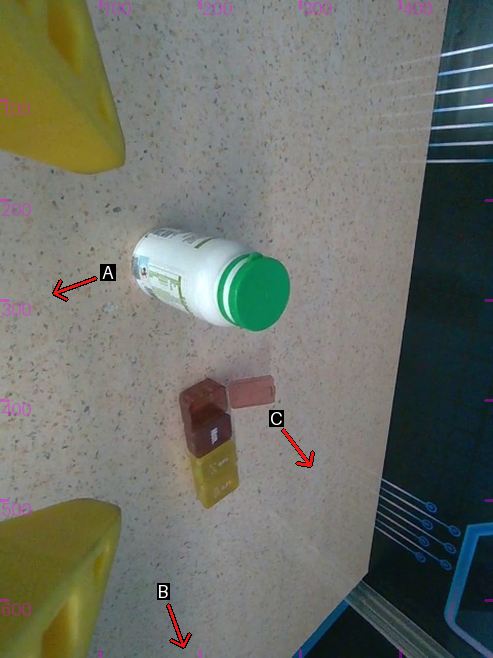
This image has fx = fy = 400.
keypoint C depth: 505 mm
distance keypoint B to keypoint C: 241 mm
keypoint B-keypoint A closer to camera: keypoint A
